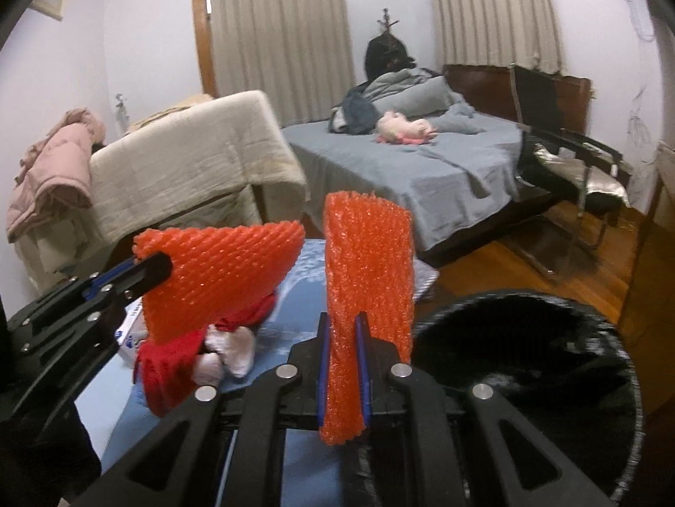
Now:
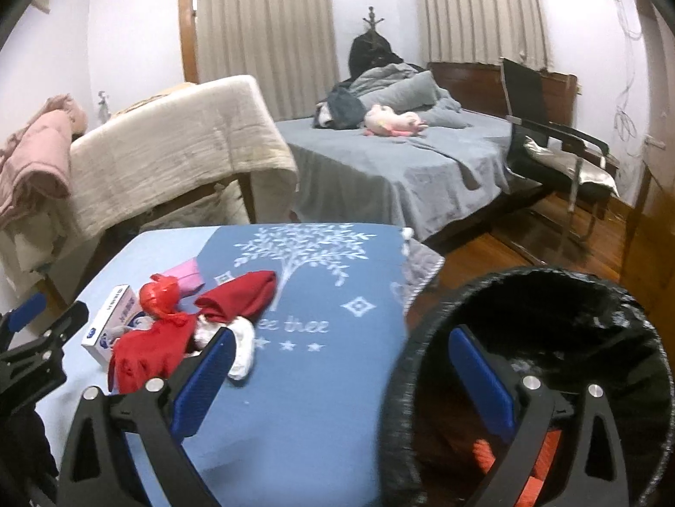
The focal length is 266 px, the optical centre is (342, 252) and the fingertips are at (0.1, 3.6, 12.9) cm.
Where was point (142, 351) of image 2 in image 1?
[163, 353]
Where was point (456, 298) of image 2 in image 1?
[428, 318]
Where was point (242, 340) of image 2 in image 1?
[243, 346]
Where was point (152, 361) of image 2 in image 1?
[171, 360]
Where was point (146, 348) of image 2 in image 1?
[166, 350]
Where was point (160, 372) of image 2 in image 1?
[177, 369]
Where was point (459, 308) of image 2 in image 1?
[431, 328]
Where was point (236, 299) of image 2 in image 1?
[239, 312]
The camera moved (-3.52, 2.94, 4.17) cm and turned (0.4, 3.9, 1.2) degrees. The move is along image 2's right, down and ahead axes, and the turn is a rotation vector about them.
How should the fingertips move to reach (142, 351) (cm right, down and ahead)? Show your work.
Same point in image 1: (163, 353)
Lens distortion: too large to triangulate
Depth ≈ 16.4 cm
Right of the camera ≈ -16.9 cm
Down from the camera ≈ 8.3 cm
From the fingertips = (right, down, depth) − fingertips = (-16.9, 8.3, 16.4) − (0.1, 3.6, 12.9) = (-17.0, 4.7, 3.5) cm
If I closed now, would that point be between the fingertips? no
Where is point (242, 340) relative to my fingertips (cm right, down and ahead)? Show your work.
Same point in image 1: (243, 346)
Lens distortion: too large to triangulate
Depth ≈ 21.4 cm
Right of the camera ≈ -8.9 cm
Down from the camera ≈ 7.8 cm
From the fingertips = (right, down, depth) − fingertips = (-8.9, 7.8, 21.4) − (0.1, 3.6, 12.9) = (-9.0, 4.2, 8.5) cm
If I closed now, would that point be between the fingertips? no
